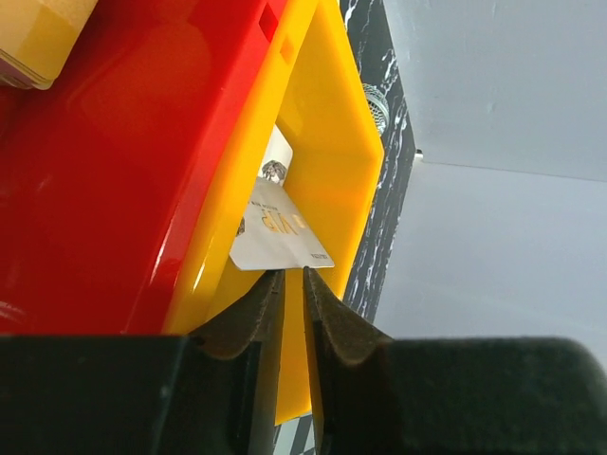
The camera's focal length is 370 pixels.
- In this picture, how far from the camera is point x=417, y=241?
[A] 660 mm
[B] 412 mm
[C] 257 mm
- A
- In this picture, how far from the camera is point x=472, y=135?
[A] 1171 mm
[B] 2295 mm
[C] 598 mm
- C
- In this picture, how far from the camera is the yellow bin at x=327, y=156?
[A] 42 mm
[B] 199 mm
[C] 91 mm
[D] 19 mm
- B
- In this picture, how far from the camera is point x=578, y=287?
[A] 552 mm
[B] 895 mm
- A
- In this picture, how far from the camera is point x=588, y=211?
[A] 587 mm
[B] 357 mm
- A
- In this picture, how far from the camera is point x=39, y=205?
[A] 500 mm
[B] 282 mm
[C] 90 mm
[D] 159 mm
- C
